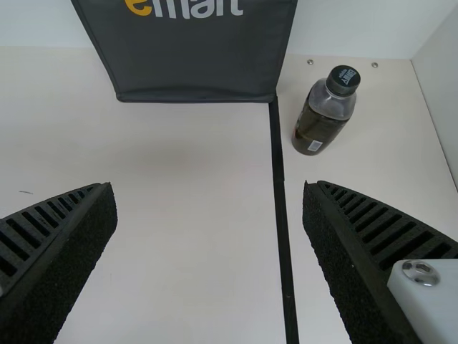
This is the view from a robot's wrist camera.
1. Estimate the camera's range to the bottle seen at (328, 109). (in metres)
about 0.381 metres
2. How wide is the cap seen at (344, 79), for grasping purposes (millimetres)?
about 39 millimetres
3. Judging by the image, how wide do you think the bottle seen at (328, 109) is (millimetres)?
about 64 millimetres
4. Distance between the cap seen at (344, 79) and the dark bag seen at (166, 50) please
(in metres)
about 0.256 metres
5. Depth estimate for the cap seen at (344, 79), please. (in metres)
about 0.355 metres
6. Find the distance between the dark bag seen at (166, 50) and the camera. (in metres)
about 0.416 metres
